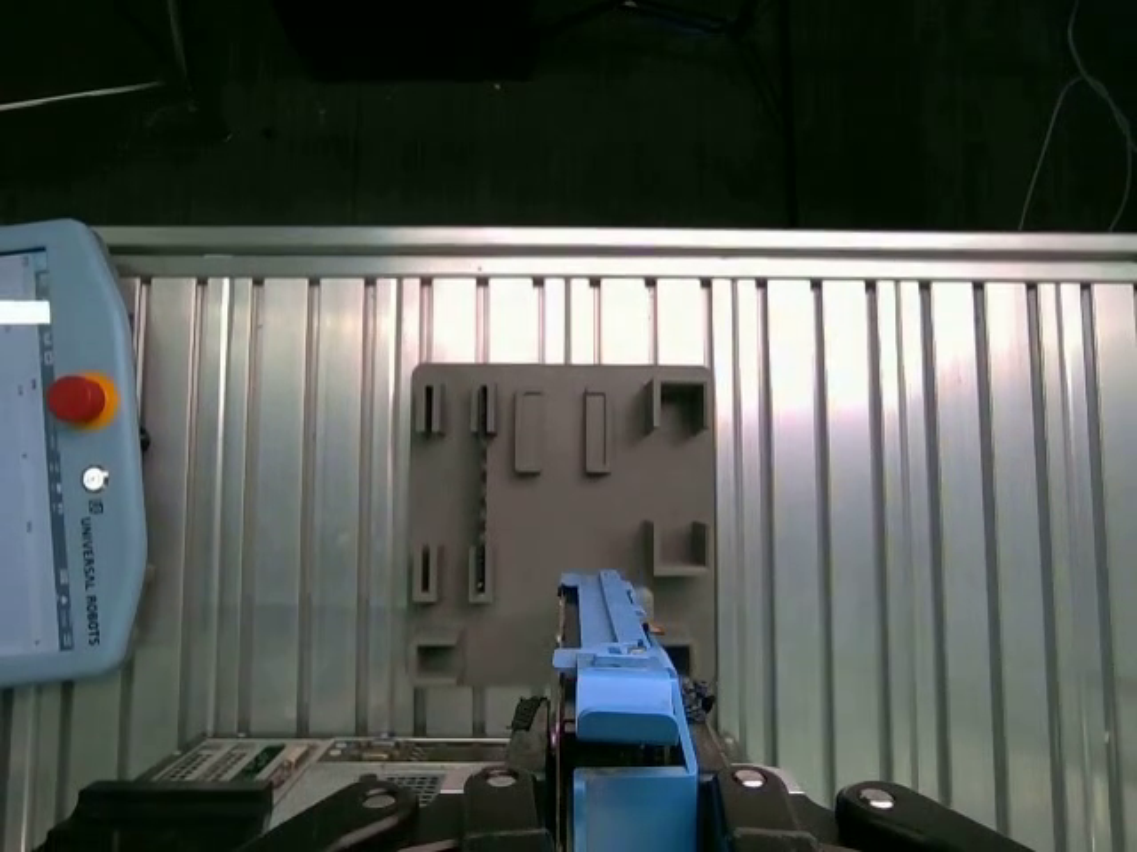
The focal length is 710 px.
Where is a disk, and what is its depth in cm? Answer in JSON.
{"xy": [615, 657], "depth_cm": 14.6}
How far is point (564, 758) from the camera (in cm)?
12.6
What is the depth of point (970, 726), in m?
0.481
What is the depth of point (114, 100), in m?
1.194
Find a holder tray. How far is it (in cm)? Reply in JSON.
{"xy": [560, 515], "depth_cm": 47.5}
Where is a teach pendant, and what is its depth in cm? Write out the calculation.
Position in the image: (63, 462)
Endpoints: (73, 220), (73, 678)
Size in pixels = 678 − 220 = 458 px
Physical size ≈ 29.1 cm
Distance = focal length × physical size / size in pixels = 710 × 29.1 / 458 = 45.1 cm
